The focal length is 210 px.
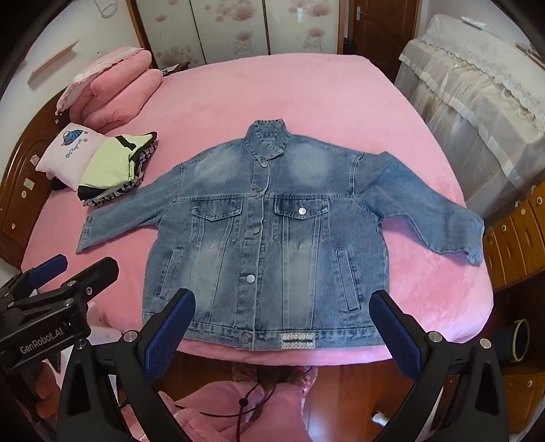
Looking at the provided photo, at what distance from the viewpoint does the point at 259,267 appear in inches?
18.06

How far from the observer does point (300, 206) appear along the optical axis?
0.53m

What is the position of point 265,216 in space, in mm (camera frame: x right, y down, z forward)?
(-26, -45, 524)

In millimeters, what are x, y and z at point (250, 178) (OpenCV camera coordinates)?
(-73, -162, 587)

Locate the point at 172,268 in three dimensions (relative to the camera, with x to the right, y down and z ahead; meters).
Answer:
(-0.262, 0.084, 0.483)

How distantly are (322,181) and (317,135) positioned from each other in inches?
9.56

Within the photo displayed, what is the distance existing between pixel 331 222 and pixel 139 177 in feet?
2.30

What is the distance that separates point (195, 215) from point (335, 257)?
37.8cm

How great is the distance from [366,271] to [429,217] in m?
0.27

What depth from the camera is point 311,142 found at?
0.65 m

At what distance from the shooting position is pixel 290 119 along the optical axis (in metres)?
0.74

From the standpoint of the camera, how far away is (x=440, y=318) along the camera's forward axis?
1.176 ft

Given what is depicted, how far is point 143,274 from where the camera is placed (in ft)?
1.61

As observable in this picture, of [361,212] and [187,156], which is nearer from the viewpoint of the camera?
[361,212]

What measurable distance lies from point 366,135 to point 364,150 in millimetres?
102

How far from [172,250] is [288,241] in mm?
305

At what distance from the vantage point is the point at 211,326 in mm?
417

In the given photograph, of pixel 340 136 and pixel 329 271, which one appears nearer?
pixel 329 271

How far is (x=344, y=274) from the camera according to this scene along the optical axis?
42.7 cm

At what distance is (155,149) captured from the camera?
2.504ft
